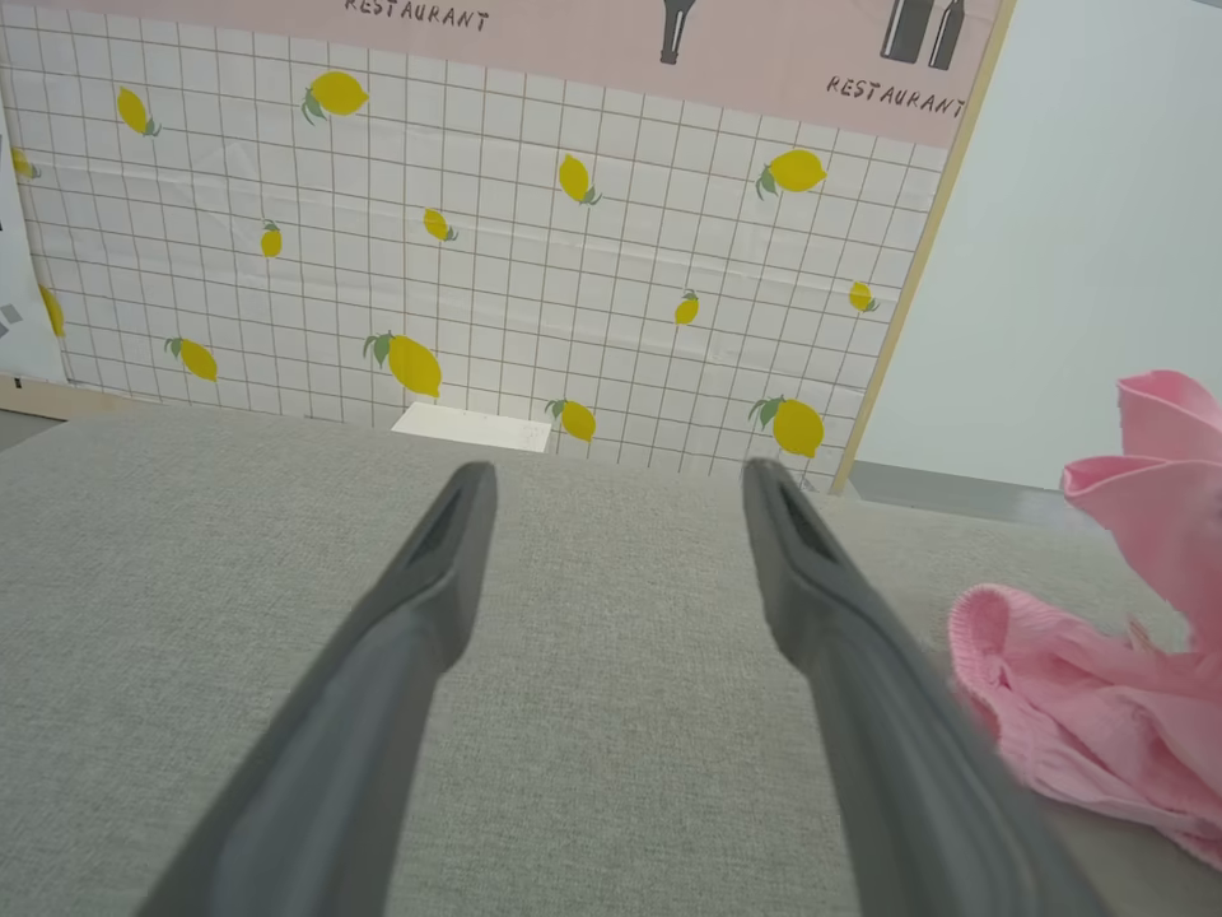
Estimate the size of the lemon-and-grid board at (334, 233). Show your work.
Physical size ≈ 124.7 cm
Edges: (21, 190), (894, 311)
Size in pixels = √((894 - 21)² + (311 - 190)²) = 881 px
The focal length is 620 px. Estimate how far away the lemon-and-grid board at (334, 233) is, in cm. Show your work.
Distance from the camera = focal length × physical size / size in pixels = 620 × 124.7 / 881 = 87.8 cm
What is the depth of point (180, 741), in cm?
21.1
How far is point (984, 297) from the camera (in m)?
0.956
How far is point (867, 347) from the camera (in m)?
0.874
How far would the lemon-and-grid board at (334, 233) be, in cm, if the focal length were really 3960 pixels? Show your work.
Distance from the camera = focal length × physical size / size in pixels = 3960 × 124.7 / 881 = 560.5 cm
